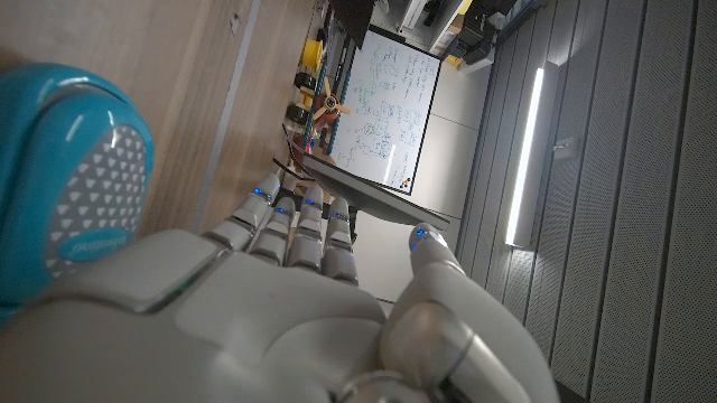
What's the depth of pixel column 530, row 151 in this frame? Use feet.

6

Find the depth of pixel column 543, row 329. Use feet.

5

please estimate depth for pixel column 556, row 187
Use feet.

5

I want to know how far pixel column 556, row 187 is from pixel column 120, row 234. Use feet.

7

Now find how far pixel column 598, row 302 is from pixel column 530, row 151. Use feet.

3

